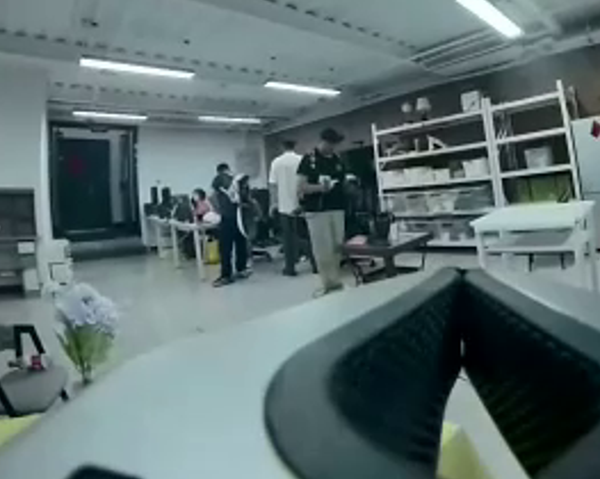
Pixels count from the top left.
which one is more distant the point at [528, 245] or the point at [341, 33]
A: the point at [528, 245]
B: the point at [341, 33]
Answer: B
which one is more distant the point at [491, 10] or the point at [512, 181]
A: the point at [512, 181]
B: the point at [491, 10]
Answer: A
which one is more distant the point at [140, 240] or the point at [236, 304]
A: the point at [236, 304]
B: the point at [140, 240]
Answer: B
Depth to the point at [144, 163], please.
A: 381 centimeters
B: 235 centimeters
C: 617 centimeters
D: 1000 centimeters
Answer: C
how far away is the point at [528, 245] from the point at [140, 240]
A: 301 centimeters
B: 138 centimeters
C: 658 centimeters
D: 1439 centimeters
Answer: C
